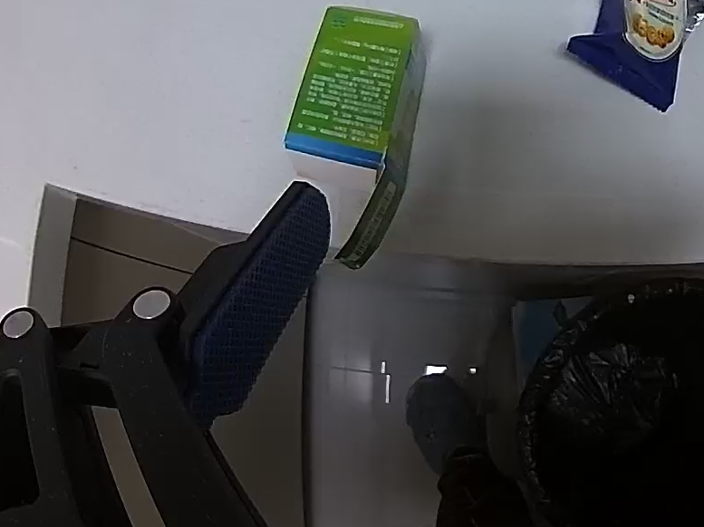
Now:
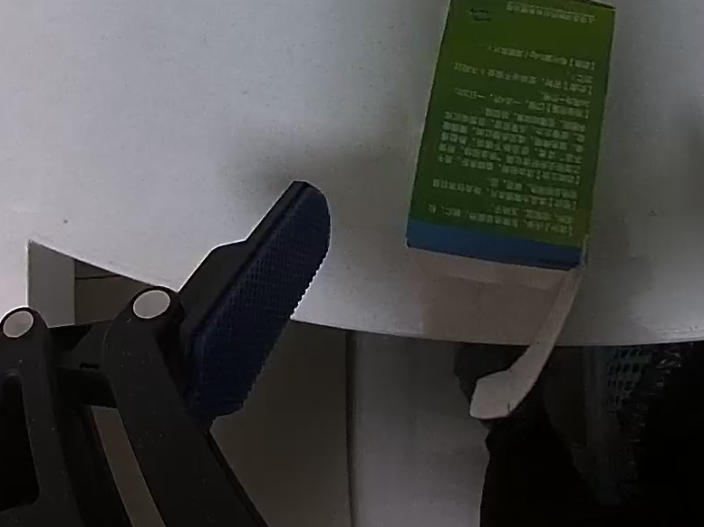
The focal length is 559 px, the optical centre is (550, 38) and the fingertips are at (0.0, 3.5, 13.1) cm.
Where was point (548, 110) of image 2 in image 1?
[370, 75]
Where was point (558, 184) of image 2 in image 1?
[372, 116]
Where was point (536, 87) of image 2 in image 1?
[365, 62]
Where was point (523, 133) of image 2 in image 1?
[355, 87]
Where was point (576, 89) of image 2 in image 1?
[388, 64]
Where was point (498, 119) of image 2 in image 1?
[342, 79]
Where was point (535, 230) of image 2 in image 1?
[356, 141]
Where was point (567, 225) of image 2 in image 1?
[375, 140]
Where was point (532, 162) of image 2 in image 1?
[358, 103]
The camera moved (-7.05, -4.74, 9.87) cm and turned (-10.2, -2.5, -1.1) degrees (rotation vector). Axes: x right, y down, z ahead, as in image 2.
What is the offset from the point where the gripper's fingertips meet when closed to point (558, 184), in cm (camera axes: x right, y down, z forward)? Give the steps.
Same point in image 1: (372, 116)
Lens distortion: small
With the camera's turn undone = (372, 116) rotated by (10.2, 2.5, 1.1) degrees = (399, 12)
Disparity in y = 12 − 184 = -172 px
Pixels from centre = 12 − 38 = -26 px
Depth = (focal length × move down − pixels from centre × move ahead) / disparity = (559 × (-4.74) − (-26) × 9.87) / (-172) = (-2649.66 − (-256.62)) / (-172) = -2393.04 / (-172) = 13.9 cm
Right of the camera = (x − centre x) × depth / focal length = (558 − 550) × 13.9 / 559 = 0.2 cm
Down from the camera = (y − centre y) × depth / focal length = (184 − 38) × 13.9 / 559 = 3.6 cm
From the fingertips = (right, down, depth) − fingertips = (0.2, 3.6, 13.9) − (0.0, 3.5, 13.1) = (0.2, 0.1, 0.8) cm
Between the fingers? maybe
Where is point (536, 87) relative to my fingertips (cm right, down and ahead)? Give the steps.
Same point in image 1: (365, 62)
Lens distortion: too large to triangulate
Depth by eye ≈ 14.9 cm
Right of the camera = (x − centre x) × depth / focal length = (536 − 550) × 14.9 / 559 = -0.4 cm
Down from the camera = (y − centre y) × depth / focal length = (87 − 38) × 14.9 / 559 = 1.3 cm
From the fingertips = (right, down, depth) − fingertips = (-0.4, 1.3, 14.9) − (0.0, 3.5, 13.1) = (-0.4, -2.2, 1.8) cm
Between the fingers? no
